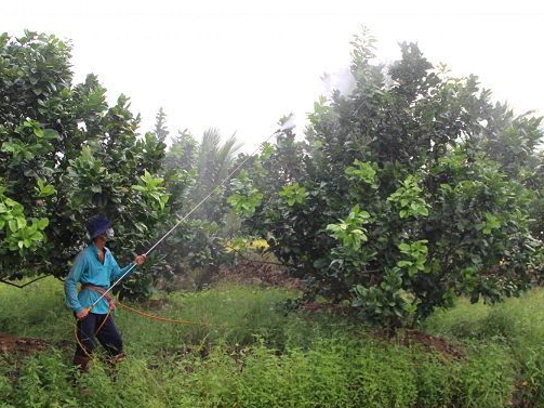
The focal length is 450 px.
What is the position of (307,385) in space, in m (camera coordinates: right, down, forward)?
(0.30, 1.50, 3.74)

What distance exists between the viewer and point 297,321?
17.2 ft

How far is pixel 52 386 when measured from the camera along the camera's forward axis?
3611mm

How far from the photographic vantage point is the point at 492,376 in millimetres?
4298

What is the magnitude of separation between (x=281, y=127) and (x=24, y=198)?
3.04 m

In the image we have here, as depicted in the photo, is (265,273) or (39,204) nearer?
(39,204)

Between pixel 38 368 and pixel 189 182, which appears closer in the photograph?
pixel 38 368

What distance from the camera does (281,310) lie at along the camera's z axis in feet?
18.9

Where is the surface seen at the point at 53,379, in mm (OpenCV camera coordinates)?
(-1719, 1381, 3654)

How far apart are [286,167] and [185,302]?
2.40m

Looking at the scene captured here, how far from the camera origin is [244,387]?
367 centimetres

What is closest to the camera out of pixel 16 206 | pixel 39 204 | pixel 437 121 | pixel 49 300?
pixel 16 206

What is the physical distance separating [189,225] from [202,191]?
8.45ft

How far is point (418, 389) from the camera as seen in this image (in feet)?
13.9

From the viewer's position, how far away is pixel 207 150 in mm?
9482

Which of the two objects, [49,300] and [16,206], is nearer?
[16,206]

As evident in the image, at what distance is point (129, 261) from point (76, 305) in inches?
41.1

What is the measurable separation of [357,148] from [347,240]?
4.16ft

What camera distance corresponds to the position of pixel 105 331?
173 inches

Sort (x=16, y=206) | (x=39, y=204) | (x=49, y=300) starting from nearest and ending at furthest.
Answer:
(x=16, y=206) → (x=39, y=204) → (x=49, y=300)

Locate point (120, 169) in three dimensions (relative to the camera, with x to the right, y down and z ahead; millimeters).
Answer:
(-1458, -335, 4444)

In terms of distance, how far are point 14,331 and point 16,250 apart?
2414 millimetres

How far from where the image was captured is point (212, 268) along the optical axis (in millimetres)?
8182
